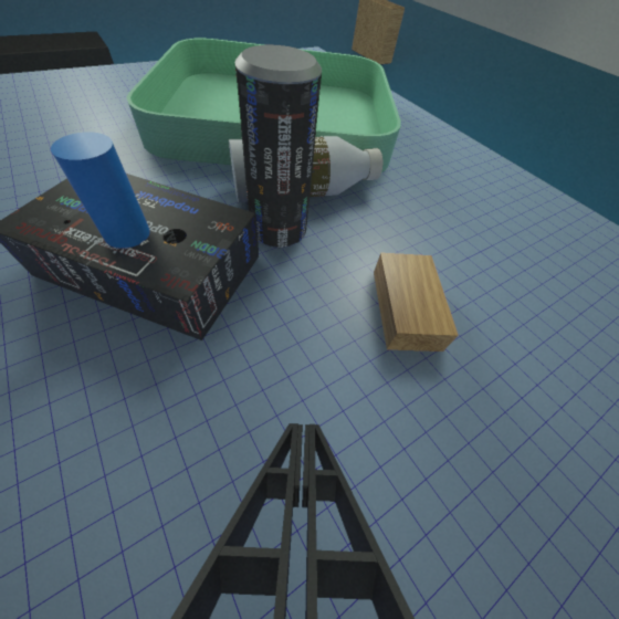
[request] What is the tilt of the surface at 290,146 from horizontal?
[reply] approximately 90°
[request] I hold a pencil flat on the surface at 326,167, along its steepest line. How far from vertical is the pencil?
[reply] approximately 30°
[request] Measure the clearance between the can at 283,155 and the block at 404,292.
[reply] approximately 72mm
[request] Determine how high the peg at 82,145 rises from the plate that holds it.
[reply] approximately 60mm
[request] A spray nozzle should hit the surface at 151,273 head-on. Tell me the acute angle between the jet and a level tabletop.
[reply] approximately 90°
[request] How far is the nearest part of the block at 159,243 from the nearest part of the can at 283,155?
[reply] approximately 12mm
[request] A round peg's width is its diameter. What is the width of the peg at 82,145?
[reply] approximately 29mm
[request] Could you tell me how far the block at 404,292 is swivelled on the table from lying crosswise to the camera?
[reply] approximately 90°
